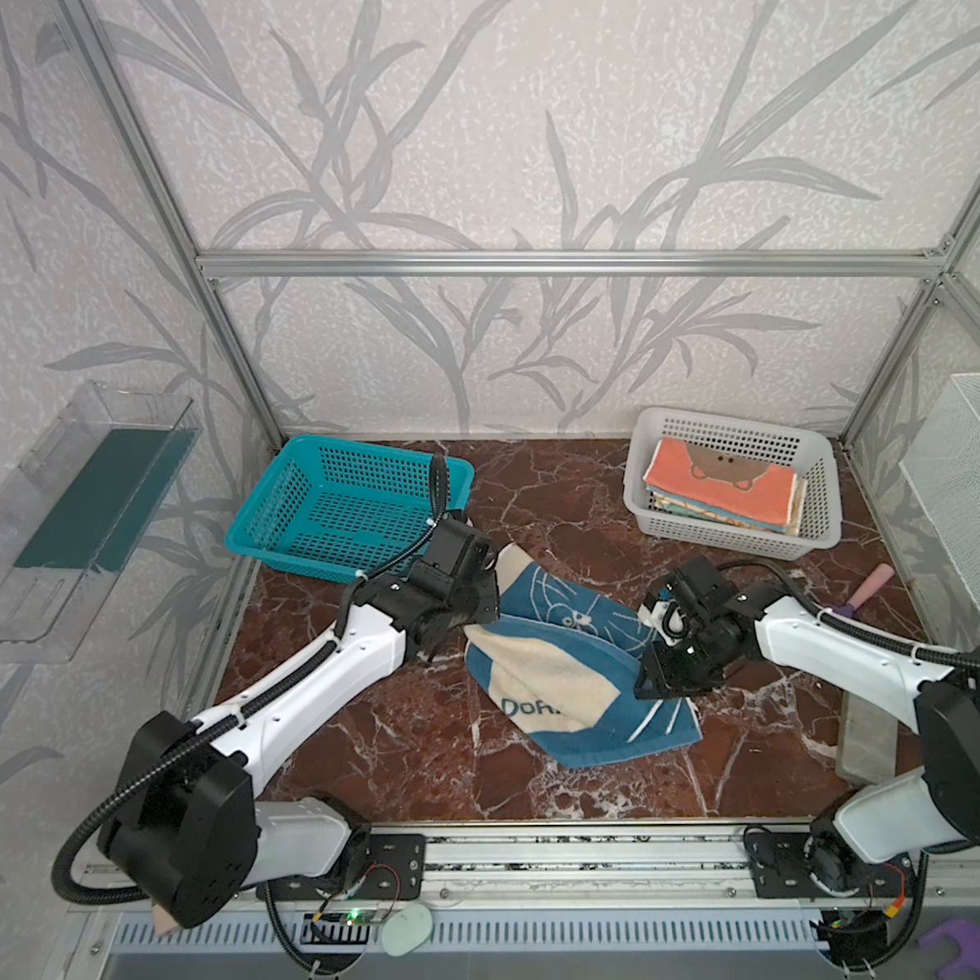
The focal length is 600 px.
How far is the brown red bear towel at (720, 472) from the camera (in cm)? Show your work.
Real span ≈ 27.9 cm
Opposite edges: (645, 448), (796, 496)
Span in pixels = sqrt((796 - 645)^2 + (496 - 448)^2) = 158 px
Distance = focal length * real span / span in pixels = 600 * 27.9 / 158 = 105.9 cm
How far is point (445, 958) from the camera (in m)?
0.702
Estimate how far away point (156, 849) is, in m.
0.425
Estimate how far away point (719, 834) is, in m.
0.795
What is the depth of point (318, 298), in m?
1.041
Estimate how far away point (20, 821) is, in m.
0.667
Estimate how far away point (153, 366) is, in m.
0.902
